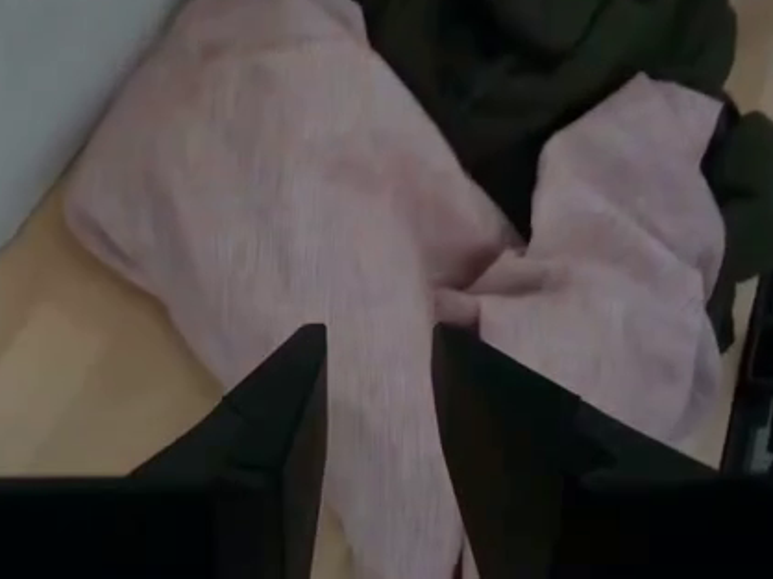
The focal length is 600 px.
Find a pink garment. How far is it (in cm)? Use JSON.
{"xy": [276, 198], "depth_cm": 26.8}
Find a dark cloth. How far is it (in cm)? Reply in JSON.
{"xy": [531, 6], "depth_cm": 32.5}
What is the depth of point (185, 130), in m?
0.277
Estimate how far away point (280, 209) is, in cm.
26.7
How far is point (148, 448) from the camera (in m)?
0.326
